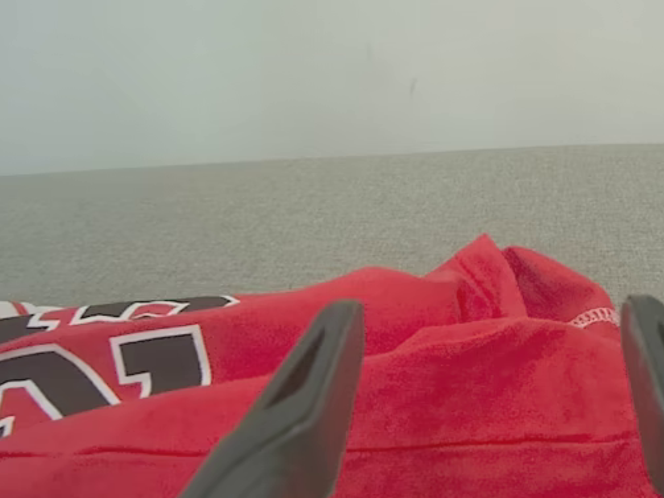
[request] How far off is the surface at <332, 423> from whoever took this picture?
[reply] 9.2 centimeters
[request] How far off is the surface at <563, 157> from whoever took this picture?
[reply] 40.5 centimeters
[request] How far off is the surface at <610, 276> from whoever took this picture?
[reply] 27.0 centimeters
[request] How far off is the surface at <650, 282> from whoever took this picture?
[reply] 26.1 centimeters
[request] How far off is the surface at <133, 65> from whoever took this picture?
[reply] 67.3 centimeters
[request] How far off is the surface at <407, 123> from whoever took this picture?
[reply] 61.9 centimeters
[request] camera to the surface at <25, 275> distance pls
[reply] 38.1 centimeters
[request] How far would I have to move to get from the surface at <25, 275> to the surface at <407, 123> in a straight line?
[reply] 35.2 centimeters
